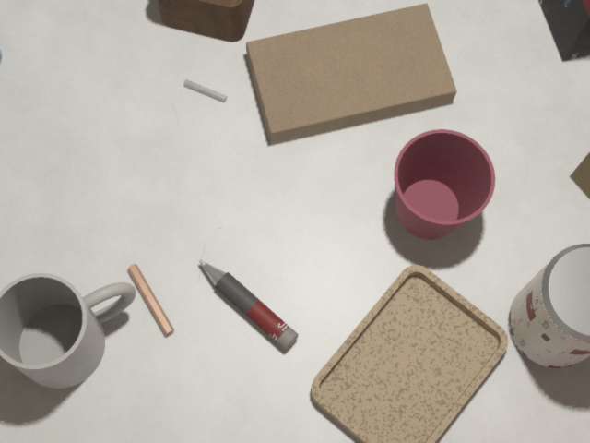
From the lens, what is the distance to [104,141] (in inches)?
33.87

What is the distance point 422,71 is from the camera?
0.86 meters

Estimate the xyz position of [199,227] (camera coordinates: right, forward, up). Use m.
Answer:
(-0.080, 0.839, -0.005)

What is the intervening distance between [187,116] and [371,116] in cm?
15.9

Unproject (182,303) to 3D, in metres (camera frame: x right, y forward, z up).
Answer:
(-0.092, 0.819, -0.067)

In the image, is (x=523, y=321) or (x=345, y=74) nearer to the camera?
(x=523, y=321)

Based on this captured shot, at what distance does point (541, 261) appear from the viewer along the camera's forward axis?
839 mm

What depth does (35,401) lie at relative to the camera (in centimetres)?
79.0

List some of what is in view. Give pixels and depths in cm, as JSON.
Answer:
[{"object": "cup", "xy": [442, 183], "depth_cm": 85.4}, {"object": "tray", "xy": [409, 363], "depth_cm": 80.6}]

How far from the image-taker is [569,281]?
0.72 m

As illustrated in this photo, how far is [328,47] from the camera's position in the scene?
0.87m

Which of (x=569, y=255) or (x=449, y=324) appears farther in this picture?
(x=449, y=324)

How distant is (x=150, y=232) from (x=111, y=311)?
0.270 ft

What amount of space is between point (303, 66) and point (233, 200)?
13.0cm

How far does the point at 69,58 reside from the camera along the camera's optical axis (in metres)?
0.88

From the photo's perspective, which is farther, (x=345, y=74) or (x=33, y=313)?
(x=345, y=74)

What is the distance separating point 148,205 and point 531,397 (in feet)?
1.15

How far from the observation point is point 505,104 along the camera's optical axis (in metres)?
0.88
